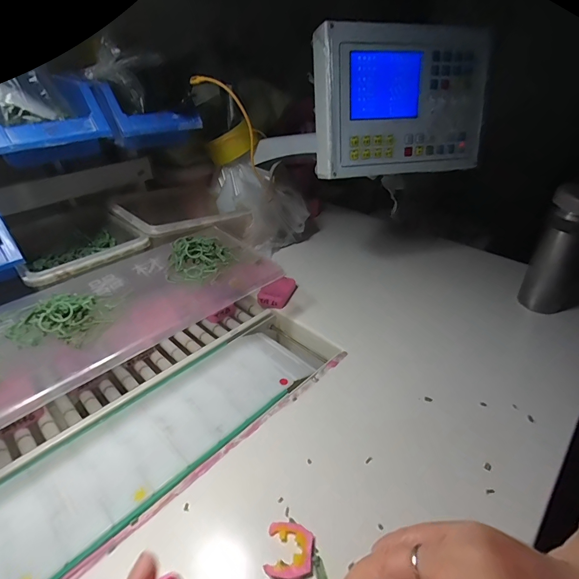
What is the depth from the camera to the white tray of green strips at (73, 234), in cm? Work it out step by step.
Edge pixels: (16, 269), (148, 236)
Physical span across the view ≈ 21.2 cm
Apparent span = √((148 - 16)² + (269 - 236)²) = 136 px
Focal length ≈ 360 px
Depth = focal length × physical span / apparent span = 360 × 21.2 / 136 = 56.1 cm
